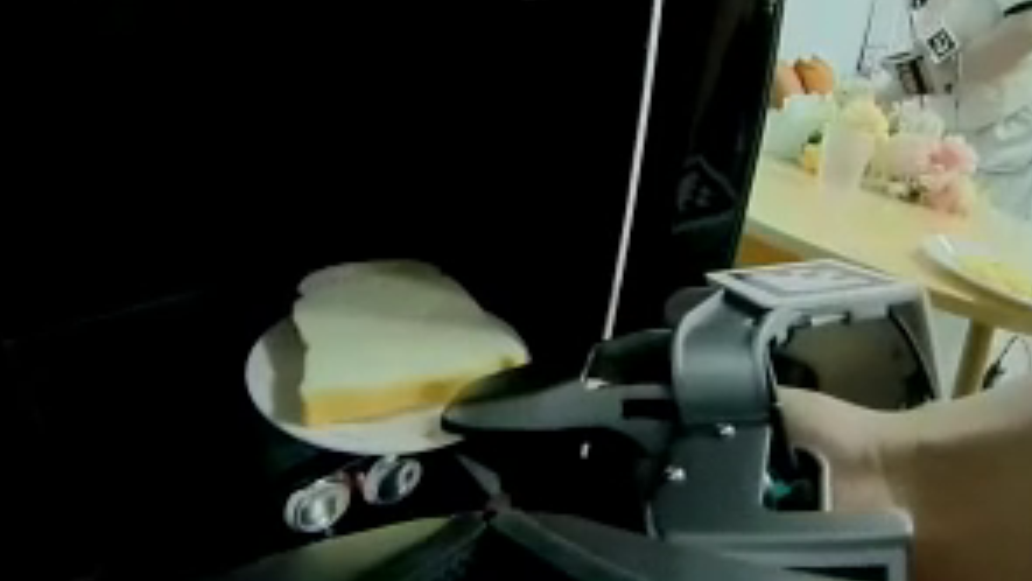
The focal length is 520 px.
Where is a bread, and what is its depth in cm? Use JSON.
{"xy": [393, 341], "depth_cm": 26.7}
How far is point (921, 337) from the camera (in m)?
0.161
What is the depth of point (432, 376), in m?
0.247
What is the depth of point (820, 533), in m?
0.101
